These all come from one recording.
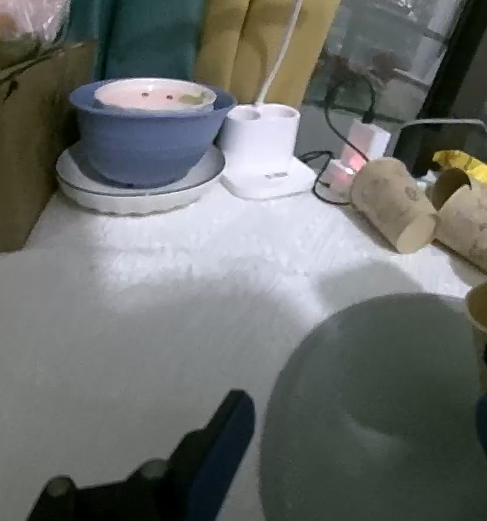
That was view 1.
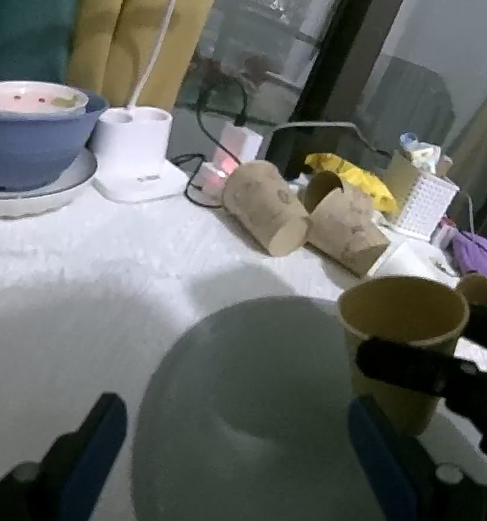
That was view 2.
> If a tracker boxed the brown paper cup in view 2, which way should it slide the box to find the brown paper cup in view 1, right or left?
right
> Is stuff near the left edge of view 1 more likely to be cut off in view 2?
yes
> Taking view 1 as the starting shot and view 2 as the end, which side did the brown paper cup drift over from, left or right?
right
